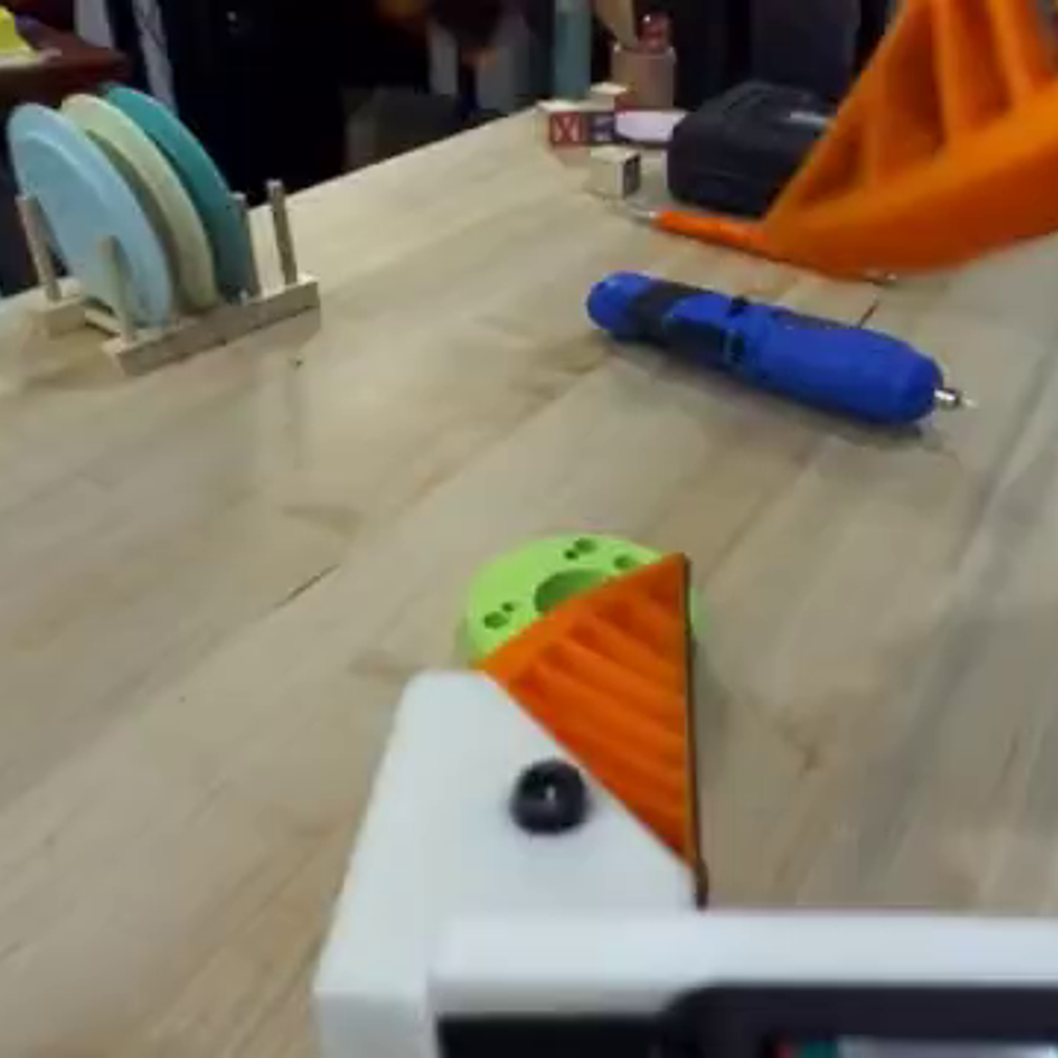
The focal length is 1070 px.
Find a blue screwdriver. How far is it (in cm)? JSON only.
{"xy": [771, 339], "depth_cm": 56.9}
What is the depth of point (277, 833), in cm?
33.7
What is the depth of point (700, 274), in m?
0.727
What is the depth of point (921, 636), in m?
0.439
